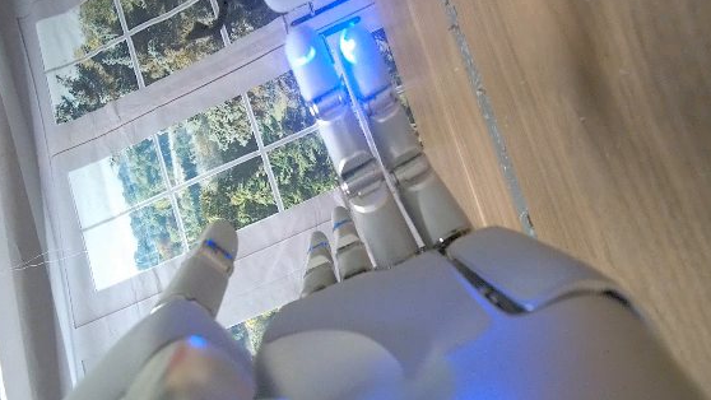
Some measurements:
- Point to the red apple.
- not visible
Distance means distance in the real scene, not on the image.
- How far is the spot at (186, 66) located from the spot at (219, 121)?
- 134 millimeters
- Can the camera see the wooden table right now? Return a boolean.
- true
